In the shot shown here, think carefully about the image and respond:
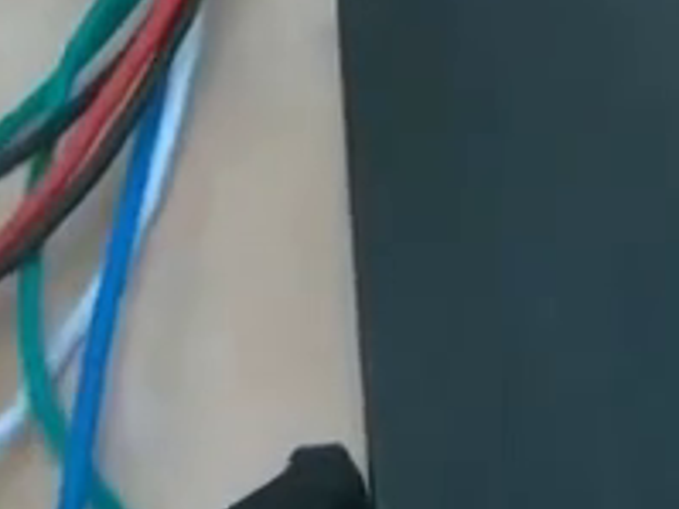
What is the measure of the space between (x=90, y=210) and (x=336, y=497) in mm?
51

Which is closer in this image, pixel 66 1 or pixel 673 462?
pixel 673 462

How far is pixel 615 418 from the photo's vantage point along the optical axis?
0.311 ft

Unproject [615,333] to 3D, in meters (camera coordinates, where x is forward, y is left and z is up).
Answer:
(0.100, -0.025, -0.007)

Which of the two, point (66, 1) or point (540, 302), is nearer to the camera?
point (540, 302)

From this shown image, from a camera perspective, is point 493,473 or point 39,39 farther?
point 39,39

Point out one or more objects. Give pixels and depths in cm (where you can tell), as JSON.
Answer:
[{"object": "flat black strip", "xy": [612, 346], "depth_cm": 9.9}, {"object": "cables", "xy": [32, 240]}]

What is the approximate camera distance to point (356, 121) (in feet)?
0.40

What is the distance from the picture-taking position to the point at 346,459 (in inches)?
3.97

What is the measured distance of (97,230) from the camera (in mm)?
128

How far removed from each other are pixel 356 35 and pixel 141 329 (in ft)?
0.13

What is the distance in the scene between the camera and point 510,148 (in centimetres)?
11.6

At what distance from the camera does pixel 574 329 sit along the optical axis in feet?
0.33

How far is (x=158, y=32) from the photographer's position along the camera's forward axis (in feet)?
0.45

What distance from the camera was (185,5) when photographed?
5.50 inches

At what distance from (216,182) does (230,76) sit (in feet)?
0.05

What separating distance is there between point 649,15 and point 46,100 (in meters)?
0.07

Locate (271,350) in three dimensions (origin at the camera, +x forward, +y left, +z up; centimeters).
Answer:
(11.4, 0.6, -1.0)
